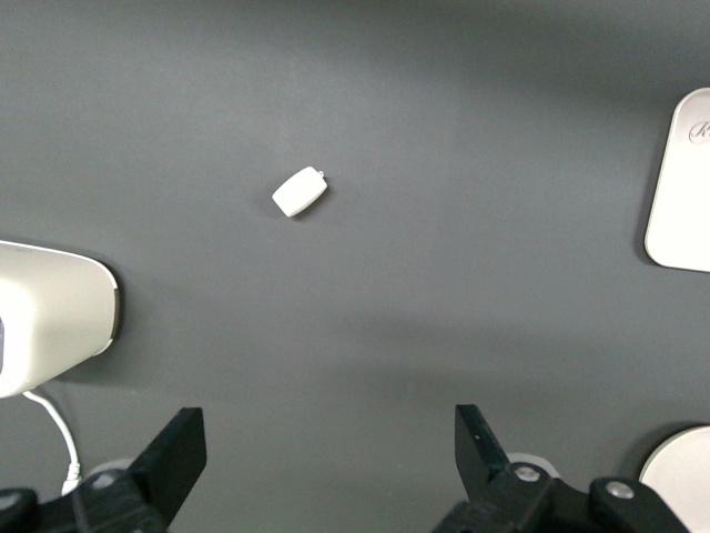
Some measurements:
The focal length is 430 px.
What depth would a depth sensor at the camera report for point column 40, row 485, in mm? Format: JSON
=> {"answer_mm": 616}
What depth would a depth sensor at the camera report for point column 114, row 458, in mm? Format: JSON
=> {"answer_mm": 611}
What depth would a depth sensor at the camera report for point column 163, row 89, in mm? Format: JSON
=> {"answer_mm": 530}
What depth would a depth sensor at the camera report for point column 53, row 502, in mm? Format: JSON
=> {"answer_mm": 105}
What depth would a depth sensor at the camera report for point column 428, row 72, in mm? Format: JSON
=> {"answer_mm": 527}
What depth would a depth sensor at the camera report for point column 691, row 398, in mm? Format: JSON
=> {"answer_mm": 596}
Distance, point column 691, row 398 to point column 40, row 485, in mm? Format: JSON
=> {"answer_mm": 934}
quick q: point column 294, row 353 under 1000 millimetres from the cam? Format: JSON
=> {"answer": true}
